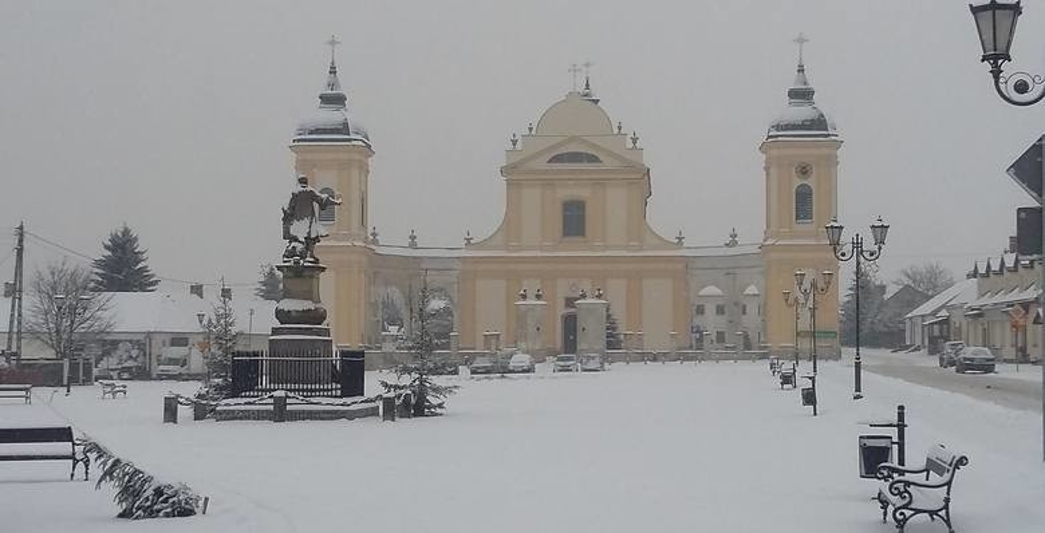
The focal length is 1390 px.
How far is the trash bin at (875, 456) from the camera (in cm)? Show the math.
Edges: (875, 434), (875, 478)
Physical size ≈ 38.5 cm
Size in the image = 478 − 434 = 44 px
Depth = focal length × physical size ÷ size in the image = 1390 × 38.5 ÷ 44 = 1216.2 cm
